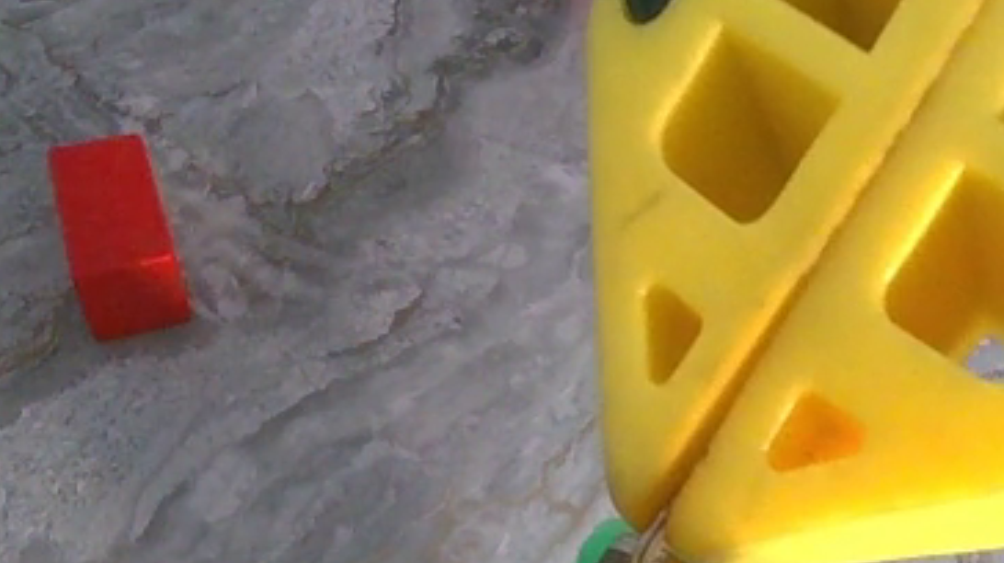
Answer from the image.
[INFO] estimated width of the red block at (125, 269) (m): 0.029
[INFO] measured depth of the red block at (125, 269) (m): 0.316
